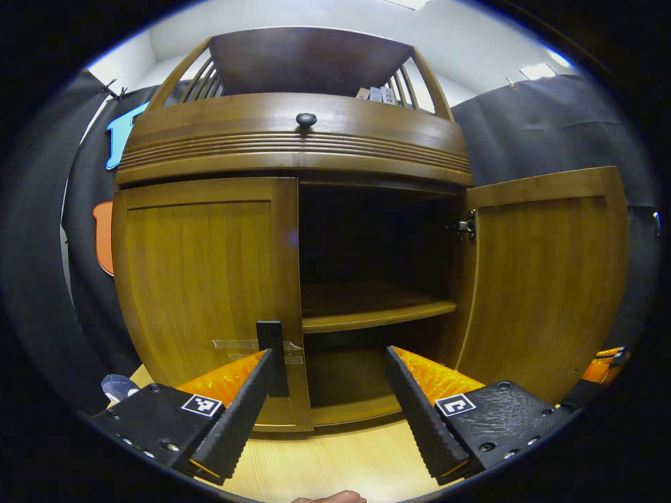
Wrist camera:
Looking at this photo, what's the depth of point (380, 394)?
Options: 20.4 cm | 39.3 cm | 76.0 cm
39.3 cm
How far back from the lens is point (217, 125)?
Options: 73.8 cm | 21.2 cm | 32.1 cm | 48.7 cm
21.2 cm
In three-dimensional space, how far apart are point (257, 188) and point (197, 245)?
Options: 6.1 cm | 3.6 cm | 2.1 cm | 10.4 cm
10.4 cm
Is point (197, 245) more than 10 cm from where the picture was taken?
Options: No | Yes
Yes
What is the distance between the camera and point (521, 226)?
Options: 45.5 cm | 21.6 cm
21.6 cm
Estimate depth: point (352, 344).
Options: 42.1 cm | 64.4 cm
64.4 cm
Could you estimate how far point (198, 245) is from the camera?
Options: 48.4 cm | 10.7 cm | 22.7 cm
22.7 cm
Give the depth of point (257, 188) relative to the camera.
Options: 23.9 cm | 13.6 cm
23.9 cm
